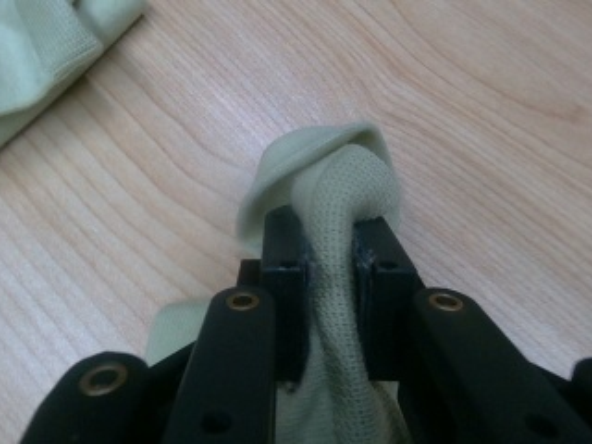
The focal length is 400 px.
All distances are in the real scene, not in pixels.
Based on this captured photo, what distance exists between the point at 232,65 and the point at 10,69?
0.215ft

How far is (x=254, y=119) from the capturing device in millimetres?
129

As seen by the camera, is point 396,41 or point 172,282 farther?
point 396,41

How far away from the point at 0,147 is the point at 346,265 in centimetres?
11.3

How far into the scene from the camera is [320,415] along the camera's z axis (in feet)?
0.275

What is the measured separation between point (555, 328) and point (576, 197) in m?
0.042

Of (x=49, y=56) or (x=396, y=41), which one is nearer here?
(x=49, y=56)

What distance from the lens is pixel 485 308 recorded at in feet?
0.371

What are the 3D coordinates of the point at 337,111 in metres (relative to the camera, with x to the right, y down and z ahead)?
(0.013, -0.036, 0.132)

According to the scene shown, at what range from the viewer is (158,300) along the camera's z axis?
4.26 inches

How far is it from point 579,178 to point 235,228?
10.8cm

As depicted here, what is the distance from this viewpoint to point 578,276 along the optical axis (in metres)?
0.118

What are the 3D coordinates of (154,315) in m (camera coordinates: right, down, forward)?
(-0.038, 0.025, 0.106)

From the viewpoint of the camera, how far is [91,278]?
4.28 inches

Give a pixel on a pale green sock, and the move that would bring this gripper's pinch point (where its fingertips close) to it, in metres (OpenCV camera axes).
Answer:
[343,241], offset (0.006, -0.004, -0.025)

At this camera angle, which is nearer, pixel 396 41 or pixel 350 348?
pixel 350 348

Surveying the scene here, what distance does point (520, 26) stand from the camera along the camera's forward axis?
0.487 feet

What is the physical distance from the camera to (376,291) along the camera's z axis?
0.250ft
